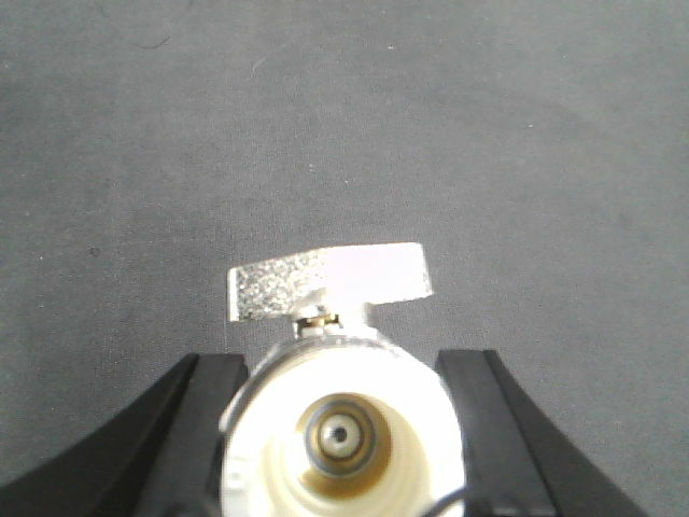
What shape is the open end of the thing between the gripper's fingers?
The open end is round.
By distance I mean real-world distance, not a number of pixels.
Say how far the spot at <230, 278> is from the spot at <263, 82>.
37.5 cm
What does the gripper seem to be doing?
It seems to be holding a shiny metal fitting above a dark surface.
How much farther into the scene does the valve at pixel <341, 432> lie than the spot at <90, 452>?
2.6 cm
Distance of the spot at <290, 293> relative to the spot at <204, 50>?
42.1 cm
how far is it the valve at pixel <341, 432> to the spot at pixel <324, 129>
37.1 cm
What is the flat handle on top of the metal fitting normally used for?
It is normally turned by hand to open or close the valve.
